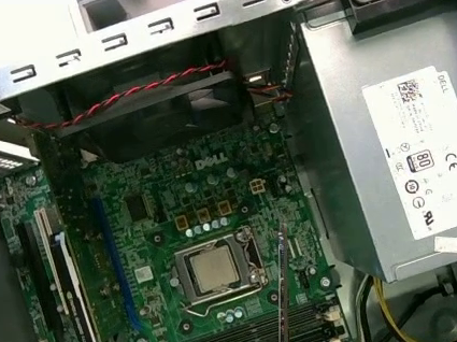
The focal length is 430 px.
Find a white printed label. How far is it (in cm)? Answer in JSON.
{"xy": [434, 165], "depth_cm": 20.5}
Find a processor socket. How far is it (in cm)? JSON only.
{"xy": [219, 270], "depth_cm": 34.0}
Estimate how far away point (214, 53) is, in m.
0.210
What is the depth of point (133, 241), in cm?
34.6
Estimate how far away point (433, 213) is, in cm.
20.5
